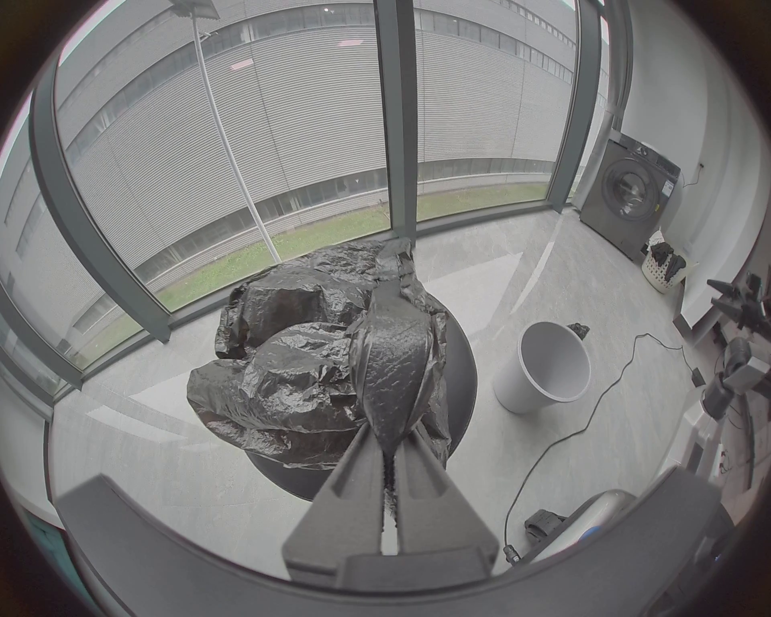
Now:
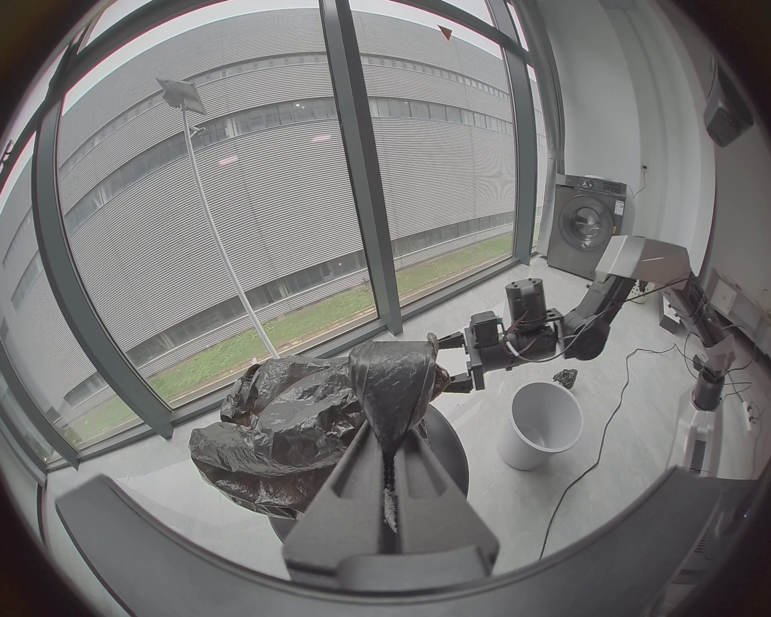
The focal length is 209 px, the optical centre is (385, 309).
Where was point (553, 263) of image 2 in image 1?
[585, 220]
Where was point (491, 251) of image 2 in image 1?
[521, 194]
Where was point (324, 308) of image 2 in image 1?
[337, 227]
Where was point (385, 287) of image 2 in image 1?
[404, 210]
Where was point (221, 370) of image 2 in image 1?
[228, 282]
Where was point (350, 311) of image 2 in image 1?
[362, 231]
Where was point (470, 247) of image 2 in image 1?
[502, 187]
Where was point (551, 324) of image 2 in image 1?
moved
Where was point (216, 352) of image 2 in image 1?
[222, 267]
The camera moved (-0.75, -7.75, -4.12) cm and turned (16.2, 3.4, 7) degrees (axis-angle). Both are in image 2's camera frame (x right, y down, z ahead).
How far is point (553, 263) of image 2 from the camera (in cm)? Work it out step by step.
Match in image 1: (585, 220)
Lens distortion: too large to triangulate
Depth by eye ≈ 146.5 cm
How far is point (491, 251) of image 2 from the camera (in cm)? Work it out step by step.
Match in image 1: (521, 194)
Lens distortion: too large to triangulate
Depth by eye ≈ 151.5 cm
